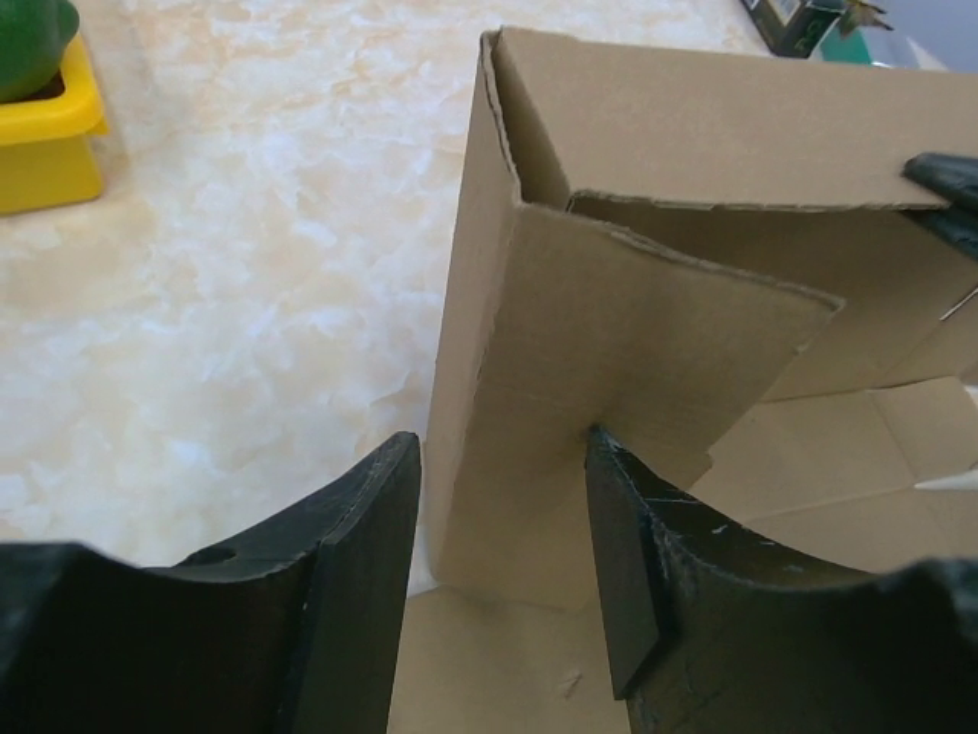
**Question:** Fingertips to the paper box at <627, 167>: how far (cm)?
**Answer:** 7.1 cm

**Question:** The yellow fruit tray at <49, 168>, relative to the gripper: left side or right side?
**Answer:** left

**Question:** What is the projected distance from the fingertips to the yellow fruit tray at <49, 168> along the approach direction (cm)?
**Answer:** 16.5 cm

